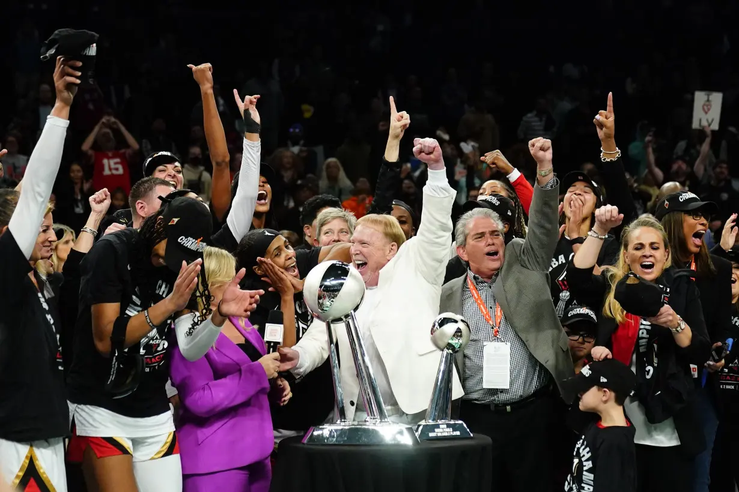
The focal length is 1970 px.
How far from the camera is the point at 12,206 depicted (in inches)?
275

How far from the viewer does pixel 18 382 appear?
6785 millimetres

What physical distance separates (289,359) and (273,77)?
17547mm

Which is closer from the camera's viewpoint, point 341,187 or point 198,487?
point 198,487

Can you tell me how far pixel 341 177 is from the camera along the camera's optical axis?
69.1 feet

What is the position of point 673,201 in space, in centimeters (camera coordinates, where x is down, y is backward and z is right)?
(-24, -1080, 166)

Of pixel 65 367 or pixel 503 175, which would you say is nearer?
pixel 65 367

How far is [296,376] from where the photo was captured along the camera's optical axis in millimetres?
8664

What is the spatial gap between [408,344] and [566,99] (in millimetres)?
18432

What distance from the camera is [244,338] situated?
8.83 metres

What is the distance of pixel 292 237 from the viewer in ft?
46.7

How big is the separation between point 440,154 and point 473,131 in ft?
49.3

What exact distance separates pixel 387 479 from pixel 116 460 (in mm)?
1311

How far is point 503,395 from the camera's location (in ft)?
30.1

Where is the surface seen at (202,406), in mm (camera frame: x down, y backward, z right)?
(661, -8117, -689)

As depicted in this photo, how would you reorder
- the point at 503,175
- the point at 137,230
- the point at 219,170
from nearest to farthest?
the point at 137,230
the point at 219,170
the point at 503,175

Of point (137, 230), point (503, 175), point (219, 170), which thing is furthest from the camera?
point (503, 175)

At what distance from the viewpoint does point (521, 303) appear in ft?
30.5

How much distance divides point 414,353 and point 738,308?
4.00 metres

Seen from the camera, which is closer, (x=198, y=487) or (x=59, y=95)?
(x=59, y=95)

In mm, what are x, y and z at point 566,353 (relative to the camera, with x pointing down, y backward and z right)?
(513, -9430, 944)

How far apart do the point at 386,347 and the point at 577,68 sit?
811 inches

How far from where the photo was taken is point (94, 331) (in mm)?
7590
